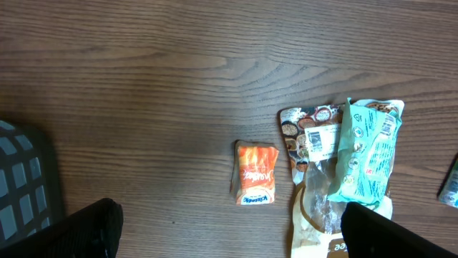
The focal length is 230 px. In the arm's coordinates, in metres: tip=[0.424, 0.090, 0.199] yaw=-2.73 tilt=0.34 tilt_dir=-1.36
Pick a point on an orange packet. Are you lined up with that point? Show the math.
Orange packet: pixel (256, 155)
Spot straight below the gripper: (218, 136)
Offset right in the picture ≈ 0.045 m
Offset up in the picture ≈ -0.017 m
Picture right, in the arm's axes = (cos(yaw), sin(yaw)) = (cos(-2.73), sin(-2.73)) = (-0.916, -0.400)
Picture up, in the arm's axes = (-sin(yaw), cos(yaw)) = (0.400, -0.916)
Move = offset right * picture right + offset up * picture up = 0.045 * (-0.916, -0.400) + (-0.017) * (0.400, -0.916) = (-0.048, -0.002) m
Target = tip + move = (0.424, 0.090) + (-0.048, -0.002) = (0.376, 0.088) m
Length of the move = sqrt((-0.048)^2 + (-0.002)^2) = 0.048 m
Lined up (within 0.02 m)? 0.048 >= 0.02, so no
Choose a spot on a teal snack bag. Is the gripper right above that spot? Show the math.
Teal snack bag: pixel (371, 121)
Spot straight below the gripper: (218, 136)
Offset right in the picture ≈ 0.173 m
Offset up in the picture ≈ 0.024 m
Picture right, in the arm's axes = (cos(yaw), sin(yaw)) = (cos(-2.73), sin(-2.73)) = (-0.916, -0.400)
Picture up, in the arm's axes = (-sin(yaw), cos(yaw)) = (0.400, -0.916)
Move = offset right * picture right + offset up * picture up = 0.173 * (-0.916, -0.400) + 0.024 * (0.400, -0.916) = (-0.149, -0.091) m
Target = tip + move = (0.424, 0.090) + (-0.149, -0.091) = (0.275, -0.001) m
Length of the move = sqrt((-0.149)^2 + (-0.091)^2) = 0.175 m
Lined up (within 0.02 m)? 0.175 >= 0.02, so no
